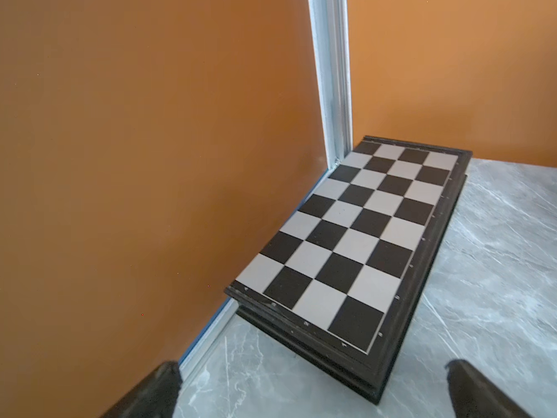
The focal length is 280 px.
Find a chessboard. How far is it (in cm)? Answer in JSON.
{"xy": [328, 288], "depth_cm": 25.4}
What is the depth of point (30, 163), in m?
0.17
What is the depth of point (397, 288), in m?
0.24
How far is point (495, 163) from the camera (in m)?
0.41
